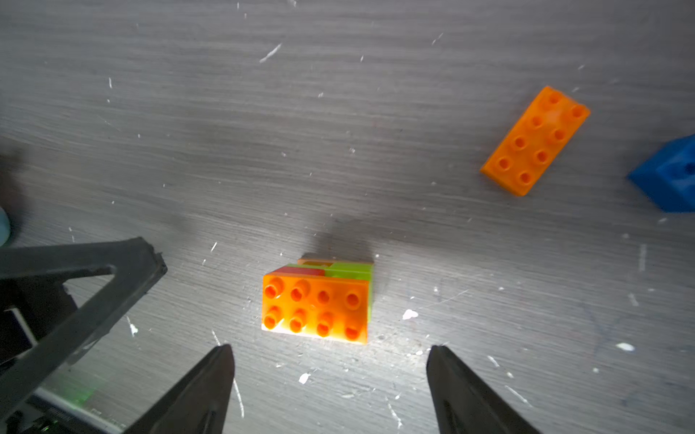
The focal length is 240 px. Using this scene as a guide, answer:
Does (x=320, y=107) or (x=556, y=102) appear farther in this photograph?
(x=320, y=107)

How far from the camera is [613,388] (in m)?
0.159

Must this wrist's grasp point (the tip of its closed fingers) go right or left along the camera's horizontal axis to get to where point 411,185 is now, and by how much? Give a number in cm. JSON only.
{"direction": "right", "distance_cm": 5.6}

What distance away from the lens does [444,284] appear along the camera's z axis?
184 mm

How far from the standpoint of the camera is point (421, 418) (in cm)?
18.9

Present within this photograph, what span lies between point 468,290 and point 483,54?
0.532 feet

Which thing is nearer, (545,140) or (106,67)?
(545,140)

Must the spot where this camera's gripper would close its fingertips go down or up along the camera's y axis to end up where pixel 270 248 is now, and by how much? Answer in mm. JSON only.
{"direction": "up", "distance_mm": 25}

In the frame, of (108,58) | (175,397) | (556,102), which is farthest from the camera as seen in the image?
(108,58)

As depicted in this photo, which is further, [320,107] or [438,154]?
[320,107]

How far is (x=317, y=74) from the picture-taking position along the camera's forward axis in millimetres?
208

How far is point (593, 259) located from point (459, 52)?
0.163 meters

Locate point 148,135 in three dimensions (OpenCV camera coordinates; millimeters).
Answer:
(-197, -80, 252)

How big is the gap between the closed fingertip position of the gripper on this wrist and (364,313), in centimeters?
3.8

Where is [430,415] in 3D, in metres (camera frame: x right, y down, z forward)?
(0.071, 0.142, 0.187)

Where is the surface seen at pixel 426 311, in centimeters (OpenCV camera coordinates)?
(6.8, 6.8, 18.8)

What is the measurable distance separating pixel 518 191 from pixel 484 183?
2.1 cm

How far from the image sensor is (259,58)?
221 millimetres

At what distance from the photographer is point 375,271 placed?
19.7 cm

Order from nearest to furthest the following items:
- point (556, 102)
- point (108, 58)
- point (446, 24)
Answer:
point (556, 102), point (446, 24), point (108, 58)

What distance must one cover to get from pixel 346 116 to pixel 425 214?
98mm

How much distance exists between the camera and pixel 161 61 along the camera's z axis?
24.8cm

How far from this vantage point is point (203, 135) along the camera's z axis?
23.6cm

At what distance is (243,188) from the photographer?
226 mm

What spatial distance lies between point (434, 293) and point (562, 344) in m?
0.087

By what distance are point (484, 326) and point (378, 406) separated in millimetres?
103

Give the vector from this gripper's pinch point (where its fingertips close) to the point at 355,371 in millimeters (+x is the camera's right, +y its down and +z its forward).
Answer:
(13, 68, 106)
